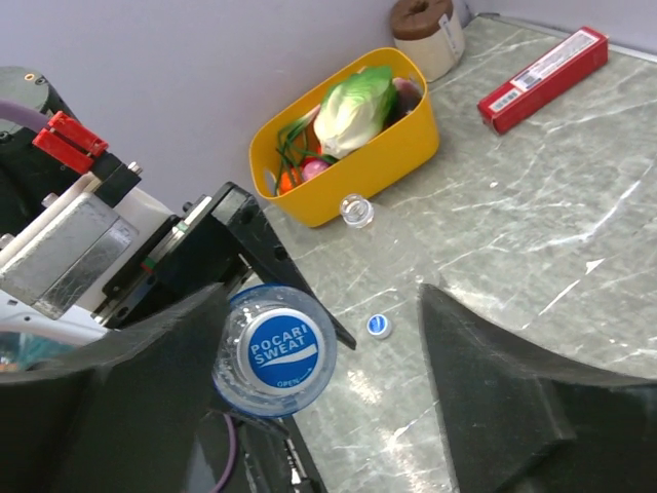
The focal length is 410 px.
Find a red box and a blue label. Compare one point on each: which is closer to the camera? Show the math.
Red box: at (582, 51), depth: about 57.1 cm
Blue label: at (283, 348), depth: about 14.7 cm
Depths: 14.7 < 57.1
Answer: blue label
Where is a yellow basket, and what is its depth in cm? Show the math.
Location: (404, 146)
Edge pixels: (261, 195), (426, 87)
Apparent span = sqrt((426 - 261)^2 + (195 - 87)^2) = 197 px
Physical span: about 31.1 cm
Distance from the camera = focal length * physical span / apparent span = 410 * 31.1 / 197 = 64.7 cm
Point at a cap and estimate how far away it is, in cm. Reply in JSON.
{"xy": [380, 328], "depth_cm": 54.7}
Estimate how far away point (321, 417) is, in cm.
54.0
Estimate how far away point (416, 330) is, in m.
0.534
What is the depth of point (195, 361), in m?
0.117
